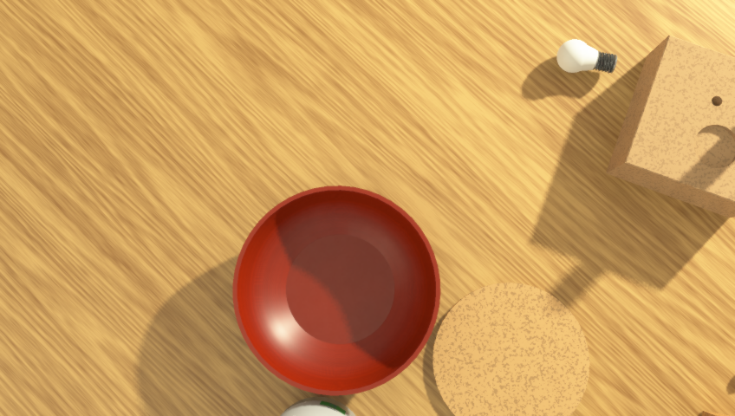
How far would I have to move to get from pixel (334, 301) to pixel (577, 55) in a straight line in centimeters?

20.6

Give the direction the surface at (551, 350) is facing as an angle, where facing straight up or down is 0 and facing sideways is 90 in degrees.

0

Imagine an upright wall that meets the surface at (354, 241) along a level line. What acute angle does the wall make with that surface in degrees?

89

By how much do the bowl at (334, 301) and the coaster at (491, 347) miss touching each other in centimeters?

1.9

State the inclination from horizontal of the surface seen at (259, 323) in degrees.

52

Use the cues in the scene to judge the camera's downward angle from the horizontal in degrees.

83

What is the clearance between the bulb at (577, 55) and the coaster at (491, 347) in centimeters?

13.2

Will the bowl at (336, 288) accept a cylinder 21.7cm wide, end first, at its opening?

No.

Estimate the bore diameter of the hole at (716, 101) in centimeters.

0.6

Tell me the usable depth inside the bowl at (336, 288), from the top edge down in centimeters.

3.0

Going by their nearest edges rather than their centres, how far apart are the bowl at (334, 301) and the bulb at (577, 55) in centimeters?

13.5

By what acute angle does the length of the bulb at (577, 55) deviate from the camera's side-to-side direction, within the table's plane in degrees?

12

